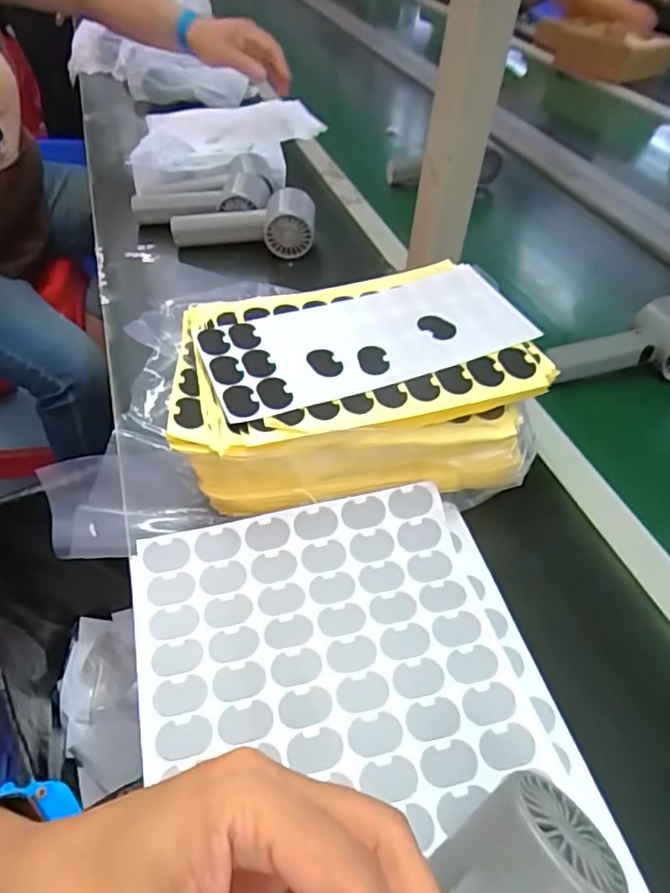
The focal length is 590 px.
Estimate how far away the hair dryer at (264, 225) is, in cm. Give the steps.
Endpoints: (175, 245), (315, 209)
Physical size ~ 16.3 cm
Apparent size = sqrt((315 - 175)**2 + (245 - 209)**2) = 145 px
Distance from the camera = focal length * physical size / apparent size = 590 * 16.3 / 145 = 66.3 cm
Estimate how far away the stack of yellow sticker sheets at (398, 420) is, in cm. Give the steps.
Endpoints: (168, 410), (557, 369)
Physical size ~ 28.4 cm
Apparent size = sqrt((557 - 168)**2 + (410 - 369)**2) = 391 px
Distance from the camera = focal length * physical size / apparent size = 590 * 28.4 / 391 = 42.9 cm
